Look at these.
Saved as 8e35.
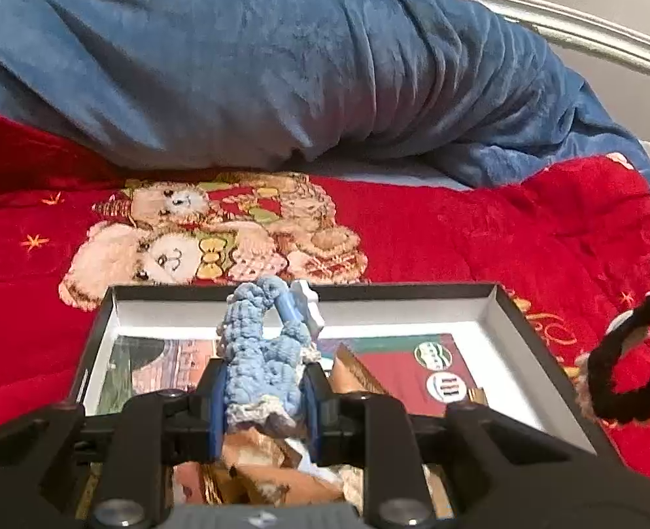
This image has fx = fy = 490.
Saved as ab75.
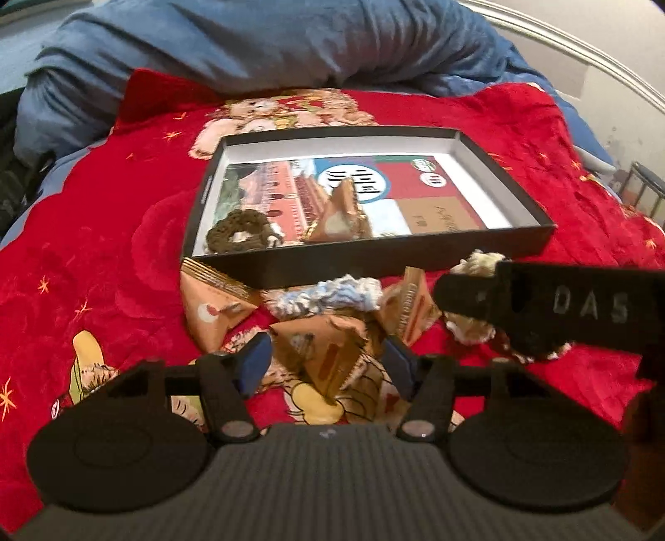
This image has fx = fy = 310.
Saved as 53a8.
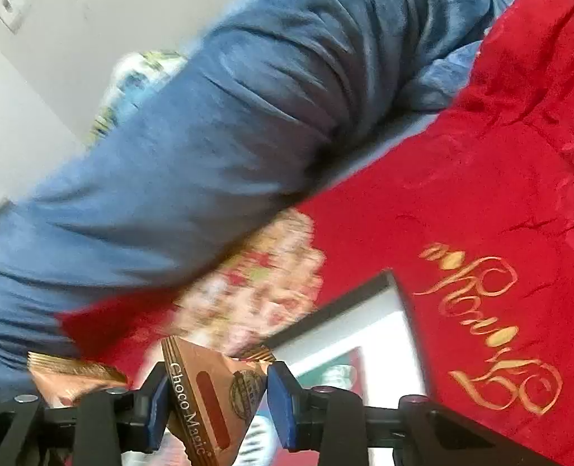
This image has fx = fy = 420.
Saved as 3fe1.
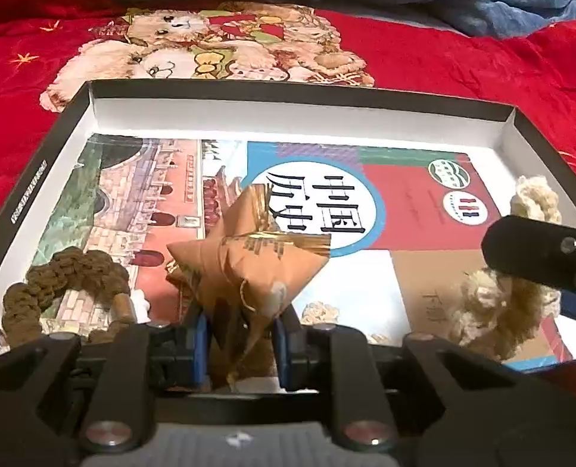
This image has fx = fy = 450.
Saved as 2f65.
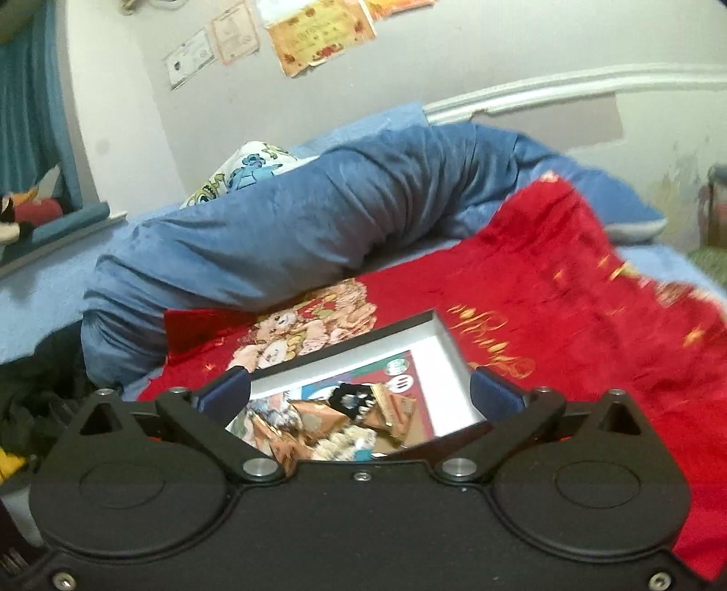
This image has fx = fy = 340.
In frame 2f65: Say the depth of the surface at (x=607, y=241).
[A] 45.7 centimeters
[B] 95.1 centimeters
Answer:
A
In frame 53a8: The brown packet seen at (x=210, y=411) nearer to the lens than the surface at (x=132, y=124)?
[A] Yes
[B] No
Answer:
A
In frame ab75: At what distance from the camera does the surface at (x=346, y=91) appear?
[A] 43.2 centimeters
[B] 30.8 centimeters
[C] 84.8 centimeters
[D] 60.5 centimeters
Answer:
D
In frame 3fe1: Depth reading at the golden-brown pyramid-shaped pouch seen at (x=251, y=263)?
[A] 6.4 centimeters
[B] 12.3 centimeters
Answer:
B
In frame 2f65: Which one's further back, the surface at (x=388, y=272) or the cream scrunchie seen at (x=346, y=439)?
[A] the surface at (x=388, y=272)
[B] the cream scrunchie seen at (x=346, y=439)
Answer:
A
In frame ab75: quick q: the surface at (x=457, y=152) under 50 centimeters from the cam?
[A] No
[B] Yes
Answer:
B
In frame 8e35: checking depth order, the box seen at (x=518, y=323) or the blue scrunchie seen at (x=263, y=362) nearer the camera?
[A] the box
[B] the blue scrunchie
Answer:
B
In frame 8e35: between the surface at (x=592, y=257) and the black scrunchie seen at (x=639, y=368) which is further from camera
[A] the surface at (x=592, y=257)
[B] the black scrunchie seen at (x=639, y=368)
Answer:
A
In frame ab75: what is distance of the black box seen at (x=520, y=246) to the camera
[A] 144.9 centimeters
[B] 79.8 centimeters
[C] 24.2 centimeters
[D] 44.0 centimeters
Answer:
C
